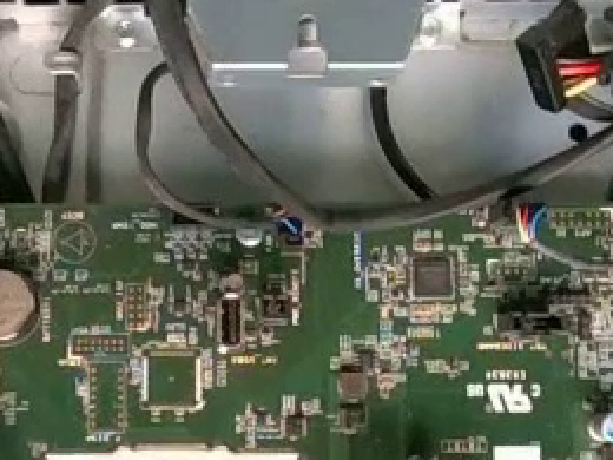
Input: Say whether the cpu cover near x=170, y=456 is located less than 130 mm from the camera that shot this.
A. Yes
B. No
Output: B. No
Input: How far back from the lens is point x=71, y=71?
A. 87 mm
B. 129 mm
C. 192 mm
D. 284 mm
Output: D. 284 mm
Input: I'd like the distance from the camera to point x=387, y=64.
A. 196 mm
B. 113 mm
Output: A. 196 mm
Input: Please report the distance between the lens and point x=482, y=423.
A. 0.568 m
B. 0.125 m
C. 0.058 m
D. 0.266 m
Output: D. 0.266 m
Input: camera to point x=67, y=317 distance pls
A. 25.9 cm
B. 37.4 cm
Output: A. 25.9 cm
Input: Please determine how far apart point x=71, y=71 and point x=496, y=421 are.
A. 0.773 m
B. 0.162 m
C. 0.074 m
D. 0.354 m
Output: B. 0.162 m
